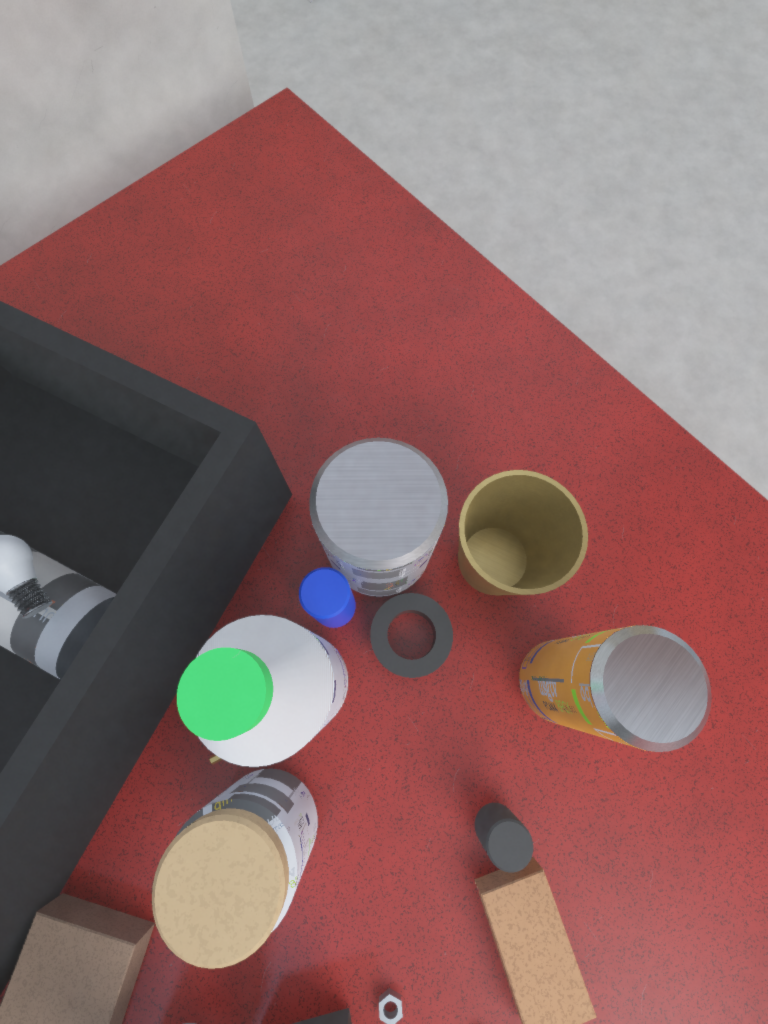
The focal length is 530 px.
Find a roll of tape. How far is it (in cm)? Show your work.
Pixel: (435, 623)
Opposite edges: (382, 606), (440, 664)
Apparent size = sqrt((440 - 382)^2 + (664 - 606)^2) = 82 px
Real size ≈ 5.3 cm
Depth = focal length * real size / apparent size = 530 * 5.3 / 82 = 34.3 cm
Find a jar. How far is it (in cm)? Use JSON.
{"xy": [234, 869], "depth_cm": 23.0}
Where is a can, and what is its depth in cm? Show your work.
Pixel: (620, 686)
Opposite edges: (601, 736), (634, 626)
Apparent size = sqrt((634 - 601)^2 + (736 - 626)^2) = 115 px
Real size ≈ 5.2 cm
Depth = focal length * real size / apparent size = 530 * 5.2 / 115 = 24.0 cm
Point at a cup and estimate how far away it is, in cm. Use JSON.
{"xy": [520, 535], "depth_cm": 37.6}
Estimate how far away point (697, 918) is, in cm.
31.8
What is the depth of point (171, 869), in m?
0.230
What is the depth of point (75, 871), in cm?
32.4
